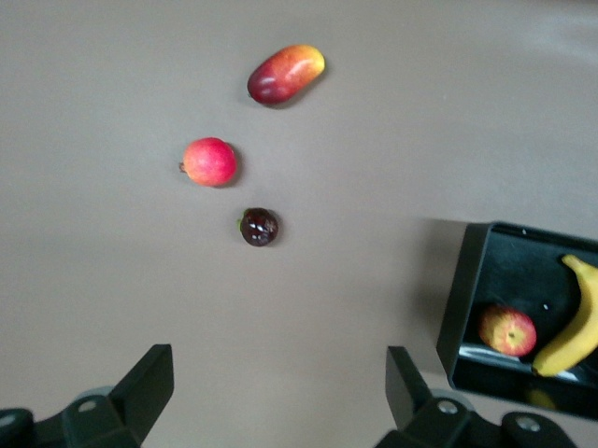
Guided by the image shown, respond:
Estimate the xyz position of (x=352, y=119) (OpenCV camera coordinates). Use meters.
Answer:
(0.080, -0.172, 0.574)

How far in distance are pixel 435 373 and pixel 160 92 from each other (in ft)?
2.153

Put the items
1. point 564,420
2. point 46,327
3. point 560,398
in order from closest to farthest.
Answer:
point 560,398 → point 564,420 → point 46,327

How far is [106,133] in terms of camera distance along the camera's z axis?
0.611 meters

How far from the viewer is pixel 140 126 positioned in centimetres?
60.5

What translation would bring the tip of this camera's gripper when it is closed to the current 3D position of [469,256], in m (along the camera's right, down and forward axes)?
(0.257, -0.021, 0.367)

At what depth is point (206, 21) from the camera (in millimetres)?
581

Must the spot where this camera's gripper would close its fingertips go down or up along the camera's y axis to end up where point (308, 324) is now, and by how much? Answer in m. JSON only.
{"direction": "down", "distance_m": 0.101}

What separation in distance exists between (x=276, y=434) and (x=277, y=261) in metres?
0.310

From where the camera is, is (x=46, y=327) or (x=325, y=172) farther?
(x=46, y=327)

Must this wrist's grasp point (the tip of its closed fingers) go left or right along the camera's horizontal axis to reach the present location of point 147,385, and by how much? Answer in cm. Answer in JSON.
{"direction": "left", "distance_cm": 4.4}

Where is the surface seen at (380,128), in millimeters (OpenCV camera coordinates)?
(124, -158, 571)

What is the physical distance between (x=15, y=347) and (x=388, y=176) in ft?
2.413

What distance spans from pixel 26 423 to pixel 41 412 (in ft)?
2.497

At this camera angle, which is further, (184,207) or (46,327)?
(46,327)

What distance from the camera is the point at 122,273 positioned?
0.632 meters

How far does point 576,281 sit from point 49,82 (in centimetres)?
92.6

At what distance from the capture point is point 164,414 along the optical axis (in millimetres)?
650

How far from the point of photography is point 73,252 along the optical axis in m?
0.636

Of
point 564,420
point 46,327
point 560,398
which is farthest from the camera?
point 46,327

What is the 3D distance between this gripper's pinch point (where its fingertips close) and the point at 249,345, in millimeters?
488

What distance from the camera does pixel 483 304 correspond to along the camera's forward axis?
584 millimetres

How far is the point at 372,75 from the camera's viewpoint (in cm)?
56.5

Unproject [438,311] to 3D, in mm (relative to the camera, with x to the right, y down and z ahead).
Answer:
(224, 137, 592)

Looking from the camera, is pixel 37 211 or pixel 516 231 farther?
pixel 37 211

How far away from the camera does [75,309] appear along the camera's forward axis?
64.6 cm

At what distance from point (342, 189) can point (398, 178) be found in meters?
0.090
